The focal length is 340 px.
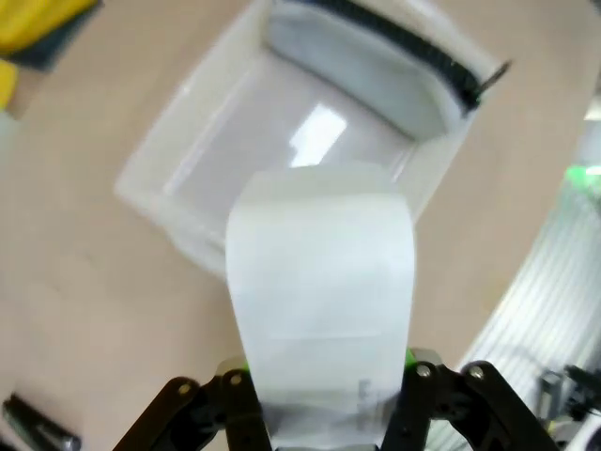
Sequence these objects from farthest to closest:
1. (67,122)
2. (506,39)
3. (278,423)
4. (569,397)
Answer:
(569,397)
(506,39)
(67,122)
(278,423)

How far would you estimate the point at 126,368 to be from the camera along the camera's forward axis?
0.317 metres

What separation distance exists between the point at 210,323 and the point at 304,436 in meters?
0.244

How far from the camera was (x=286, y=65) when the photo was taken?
12.50 inches

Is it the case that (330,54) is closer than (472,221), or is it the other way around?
(330,54)

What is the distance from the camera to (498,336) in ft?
1.691

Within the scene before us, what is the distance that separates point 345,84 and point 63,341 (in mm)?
408

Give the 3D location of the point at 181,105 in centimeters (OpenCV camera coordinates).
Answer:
(-9.5, -9.9, 24.8)

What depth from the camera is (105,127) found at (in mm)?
302

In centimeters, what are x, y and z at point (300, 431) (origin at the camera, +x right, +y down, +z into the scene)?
(0.0, 6.5, 9.8)

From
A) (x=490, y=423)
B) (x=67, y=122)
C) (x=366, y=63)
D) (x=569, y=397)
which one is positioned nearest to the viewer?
(x=490, y=423)

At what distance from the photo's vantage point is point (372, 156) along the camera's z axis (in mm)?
329

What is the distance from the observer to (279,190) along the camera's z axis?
0.093 m

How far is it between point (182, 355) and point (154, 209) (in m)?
0.163

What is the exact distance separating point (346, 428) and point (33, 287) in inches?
14.88

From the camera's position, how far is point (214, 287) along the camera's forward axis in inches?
12.69

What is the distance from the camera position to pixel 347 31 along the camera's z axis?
0.233 m

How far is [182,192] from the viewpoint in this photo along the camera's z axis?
313mm

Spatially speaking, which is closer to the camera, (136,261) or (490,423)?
(490,423)

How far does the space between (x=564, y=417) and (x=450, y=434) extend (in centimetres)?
32.1

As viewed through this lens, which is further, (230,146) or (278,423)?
(230,146)

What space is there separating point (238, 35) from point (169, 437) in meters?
0.280

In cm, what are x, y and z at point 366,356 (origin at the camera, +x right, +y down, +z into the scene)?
(1.8, 3.3, 8.5)
